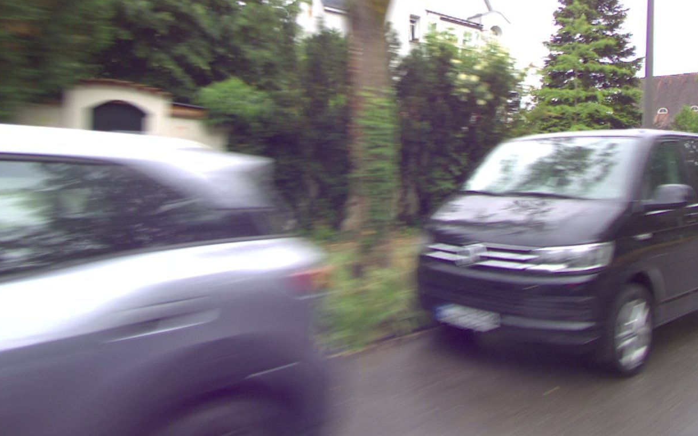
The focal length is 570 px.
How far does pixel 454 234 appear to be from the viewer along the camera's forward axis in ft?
15.7

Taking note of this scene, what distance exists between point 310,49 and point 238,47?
5.11 m

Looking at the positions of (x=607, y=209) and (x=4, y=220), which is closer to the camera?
(x=4, y=220)

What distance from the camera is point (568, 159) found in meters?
6.25

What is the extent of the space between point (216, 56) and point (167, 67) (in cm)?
150

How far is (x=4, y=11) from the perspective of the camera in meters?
6.16

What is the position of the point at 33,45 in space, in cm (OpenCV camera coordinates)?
(-404, -213, 708)

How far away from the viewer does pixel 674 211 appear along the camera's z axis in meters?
4.68

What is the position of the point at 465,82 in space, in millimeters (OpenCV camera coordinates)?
(2505, -2801, 11984)

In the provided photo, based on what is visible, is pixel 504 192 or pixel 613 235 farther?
pixel 504 192

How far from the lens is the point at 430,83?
11.3 meters

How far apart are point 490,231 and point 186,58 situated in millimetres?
11598

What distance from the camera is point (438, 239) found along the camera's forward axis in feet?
16.2

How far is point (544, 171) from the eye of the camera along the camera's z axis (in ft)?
21.7

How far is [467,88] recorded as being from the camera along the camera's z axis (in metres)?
11.4

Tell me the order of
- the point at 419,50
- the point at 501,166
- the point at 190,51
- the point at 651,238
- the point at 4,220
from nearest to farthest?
the point at 4,220 < the point at 651,238 < the point at 501,166 < the point at 419,50 < the point at 190,51

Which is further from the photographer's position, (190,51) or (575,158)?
(190,51)

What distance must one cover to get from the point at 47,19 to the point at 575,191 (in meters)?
6.29

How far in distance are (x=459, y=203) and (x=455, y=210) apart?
153 millimetres

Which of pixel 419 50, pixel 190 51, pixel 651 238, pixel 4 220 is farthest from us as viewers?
pixel 190 51

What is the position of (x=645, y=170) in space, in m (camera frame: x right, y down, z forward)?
(2.42, -0.37, 4.63)

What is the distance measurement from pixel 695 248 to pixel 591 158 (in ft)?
7.66

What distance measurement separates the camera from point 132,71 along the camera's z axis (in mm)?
13936
